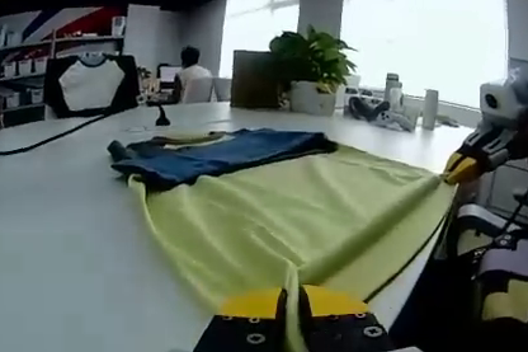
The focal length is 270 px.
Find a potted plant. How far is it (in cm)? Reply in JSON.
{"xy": [314, 66], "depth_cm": 101.5}
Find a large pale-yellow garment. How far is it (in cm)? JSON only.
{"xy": [335, 221], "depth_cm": 19.5}
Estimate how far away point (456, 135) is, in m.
0.961
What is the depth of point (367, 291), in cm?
12.7
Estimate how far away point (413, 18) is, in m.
2.146
